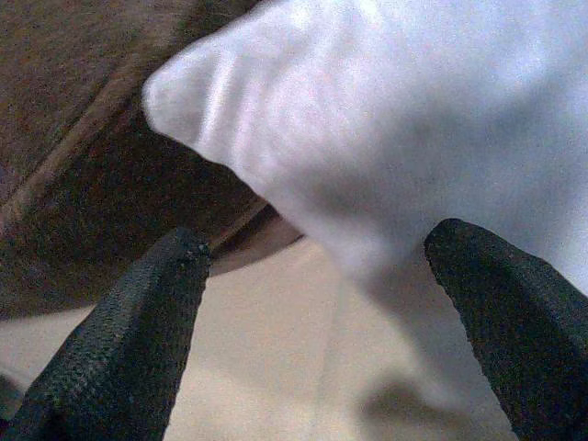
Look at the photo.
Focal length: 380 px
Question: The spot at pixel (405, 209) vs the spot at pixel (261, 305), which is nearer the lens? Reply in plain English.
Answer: Between the spot at pixel (405, 209) and the spot at pixel (261, 305), the lens is nearest to the spot at pixel (405, 209).

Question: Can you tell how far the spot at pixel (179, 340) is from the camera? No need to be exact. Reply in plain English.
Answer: Seen from the camera, the spot at pixel (179, 340) lies at a depth of 11 centimeters.

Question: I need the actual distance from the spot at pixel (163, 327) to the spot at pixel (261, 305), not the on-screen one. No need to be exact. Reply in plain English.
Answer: The actual distance between the spot at pixel (163, 327) and the spot at pixel (261, 305) is close to 44 centimeters.

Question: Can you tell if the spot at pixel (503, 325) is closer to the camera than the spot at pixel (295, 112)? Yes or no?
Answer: Yes

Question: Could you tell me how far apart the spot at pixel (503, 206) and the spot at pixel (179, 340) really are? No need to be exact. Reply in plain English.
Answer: The estimated distance from the spot at pixel (179, 340) to the spot at pixel (503, 206) is 10 centimeters.

